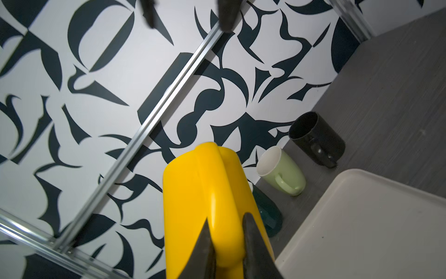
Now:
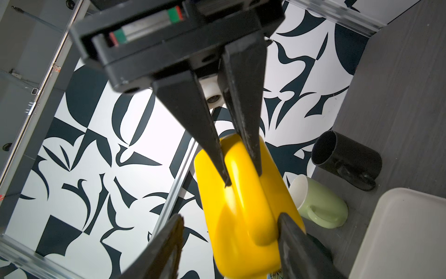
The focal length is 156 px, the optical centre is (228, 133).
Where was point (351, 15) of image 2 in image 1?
[354, 14]
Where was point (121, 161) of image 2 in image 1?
[75, 87]
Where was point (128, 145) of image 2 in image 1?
[88, 71]
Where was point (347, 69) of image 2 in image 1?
[334, 66]
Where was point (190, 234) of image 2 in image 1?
[148, 184]
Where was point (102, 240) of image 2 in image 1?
[37, 174]
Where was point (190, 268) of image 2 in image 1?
[143, 216]
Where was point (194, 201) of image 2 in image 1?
[159, 153]
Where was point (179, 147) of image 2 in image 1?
[152, 92]
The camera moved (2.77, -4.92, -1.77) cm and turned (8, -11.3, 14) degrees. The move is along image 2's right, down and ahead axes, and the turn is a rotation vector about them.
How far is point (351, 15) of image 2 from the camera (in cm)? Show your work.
Match in image 1: (354, 14)
Lens distortion: small, but non-square pixels can throw off triangulation
Estimated depth ≈ 53.6 cm
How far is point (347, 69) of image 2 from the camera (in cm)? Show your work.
Match in image 1: (334, 66)
Lens distortion: small
Without the rotation = (334, 66) rotated by (-8, 11.3, -14) degrees = (357, 53)
Parallax in y = 53 − 69 = -16 px
Pixels from centre = 53 − 133 = -80 px
Depth = (focal length × move down − pixels from centre × move ahead) / parallax = (156 × (-4.92) − (-80) × (-1.77)) / (-16) = (-767.52 − 141.6) / (-16) = -909.12 / (-16) = 56.8 cm
